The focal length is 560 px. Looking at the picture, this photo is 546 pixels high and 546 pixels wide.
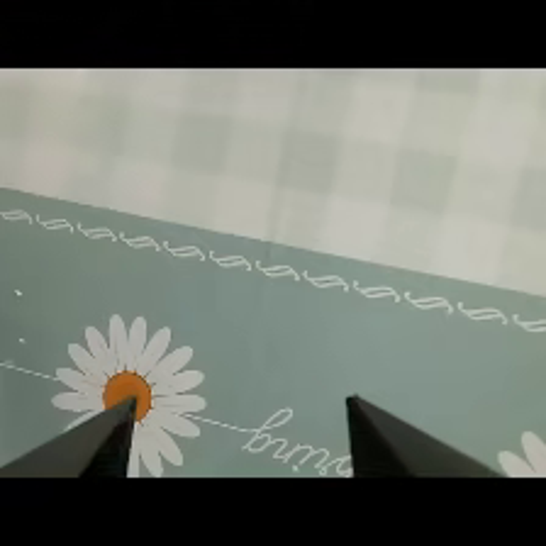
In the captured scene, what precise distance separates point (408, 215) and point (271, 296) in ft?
0.36

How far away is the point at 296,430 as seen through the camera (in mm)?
403

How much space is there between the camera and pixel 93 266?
430 mm

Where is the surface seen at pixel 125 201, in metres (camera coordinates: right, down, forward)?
(-0.085, -0.078, 0.424)

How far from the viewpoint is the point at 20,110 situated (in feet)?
1.43

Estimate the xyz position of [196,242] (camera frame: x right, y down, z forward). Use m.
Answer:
(-0.030, -0.045, 0.415)

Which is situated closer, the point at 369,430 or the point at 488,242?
the point at 369,430

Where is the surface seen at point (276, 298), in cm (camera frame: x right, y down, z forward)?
(2.9, -0.3, 40.7)

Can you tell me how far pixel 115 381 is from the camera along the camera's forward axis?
1.399 ft

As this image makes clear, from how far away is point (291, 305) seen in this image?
405 mm

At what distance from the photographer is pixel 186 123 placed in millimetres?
412

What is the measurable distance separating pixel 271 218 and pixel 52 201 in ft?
0.57

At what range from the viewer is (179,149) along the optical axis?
414 millimetres

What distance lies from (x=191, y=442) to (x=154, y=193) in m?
0.19

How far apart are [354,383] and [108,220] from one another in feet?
0.72

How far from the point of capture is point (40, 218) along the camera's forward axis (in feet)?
1.43

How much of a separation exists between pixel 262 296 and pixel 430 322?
11.9 centimetres

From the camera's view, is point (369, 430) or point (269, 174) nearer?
point (369, 430)

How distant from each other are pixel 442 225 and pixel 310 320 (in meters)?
0.11

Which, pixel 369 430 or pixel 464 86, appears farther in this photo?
pixel 464 86

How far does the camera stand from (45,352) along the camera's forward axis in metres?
0.44
